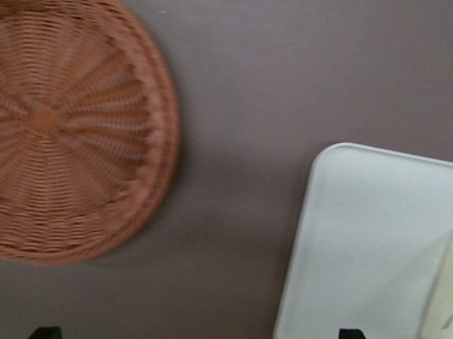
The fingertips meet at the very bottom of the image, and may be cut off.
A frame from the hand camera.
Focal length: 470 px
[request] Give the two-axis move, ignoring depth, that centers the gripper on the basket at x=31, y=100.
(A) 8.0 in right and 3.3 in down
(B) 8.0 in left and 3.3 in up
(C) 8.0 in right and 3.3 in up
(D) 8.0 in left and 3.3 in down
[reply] B
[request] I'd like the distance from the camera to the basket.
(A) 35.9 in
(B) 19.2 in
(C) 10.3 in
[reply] B
